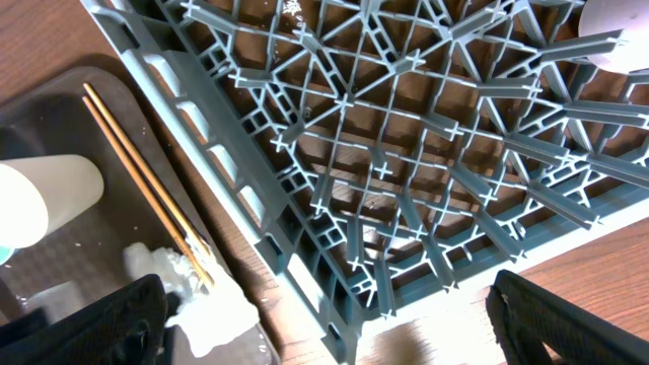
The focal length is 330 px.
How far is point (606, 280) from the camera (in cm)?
33.3
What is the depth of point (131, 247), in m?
0.371
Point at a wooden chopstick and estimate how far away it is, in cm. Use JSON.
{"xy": [123, 137], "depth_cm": 33.1}
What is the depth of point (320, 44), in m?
0.281
